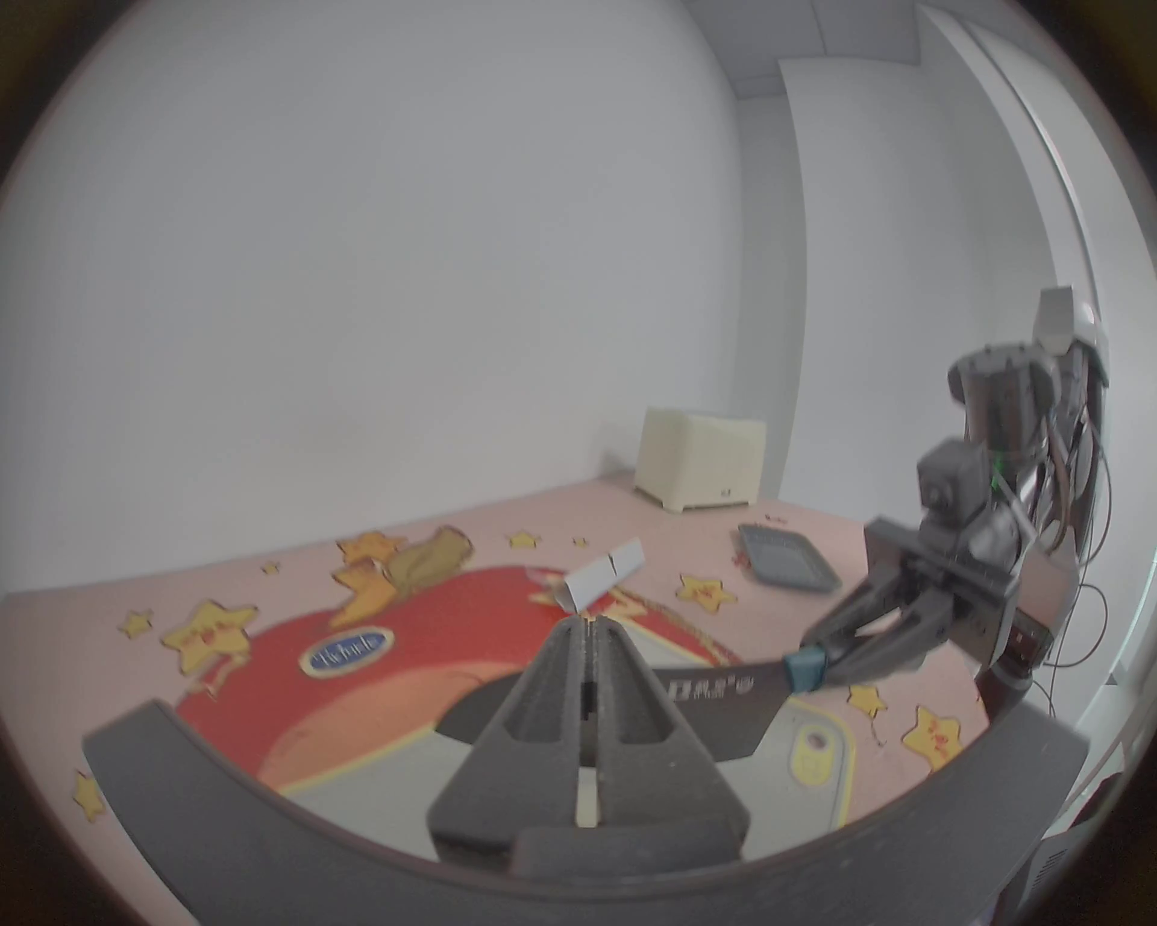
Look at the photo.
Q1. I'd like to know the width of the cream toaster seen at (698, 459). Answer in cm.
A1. 15.6 cm.

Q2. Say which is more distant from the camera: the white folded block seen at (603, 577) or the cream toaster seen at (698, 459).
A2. The cream toaster.

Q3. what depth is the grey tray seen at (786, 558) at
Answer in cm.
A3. 36.5 cm.

